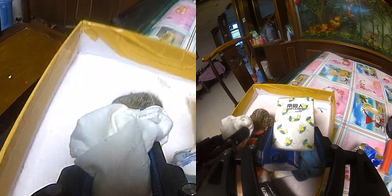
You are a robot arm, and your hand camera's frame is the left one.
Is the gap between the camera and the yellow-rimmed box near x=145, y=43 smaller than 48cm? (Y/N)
Y
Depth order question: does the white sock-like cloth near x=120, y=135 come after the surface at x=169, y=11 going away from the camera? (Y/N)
N
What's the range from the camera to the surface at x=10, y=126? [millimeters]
209mm
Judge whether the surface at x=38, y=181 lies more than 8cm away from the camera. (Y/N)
Y
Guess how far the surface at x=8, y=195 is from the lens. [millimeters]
139mm
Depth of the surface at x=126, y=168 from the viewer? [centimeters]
9.0cm
